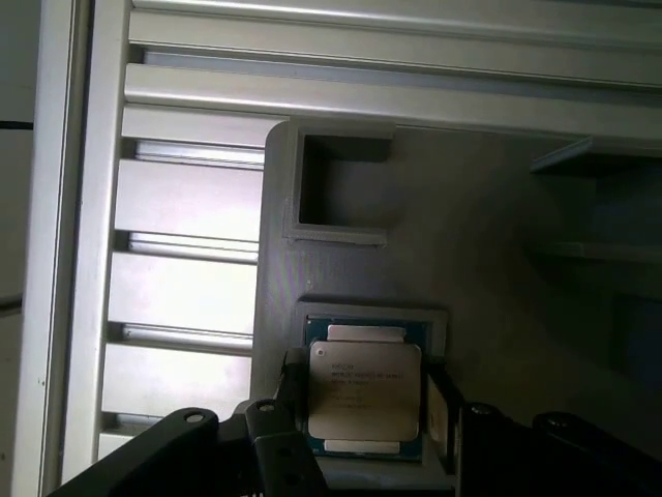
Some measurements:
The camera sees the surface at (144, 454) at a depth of 0.09 m.
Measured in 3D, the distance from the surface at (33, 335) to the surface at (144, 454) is 0.13 m.
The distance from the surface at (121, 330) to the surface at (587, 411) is 0.20 m.
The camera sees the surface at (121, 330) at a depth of 0.18 m.
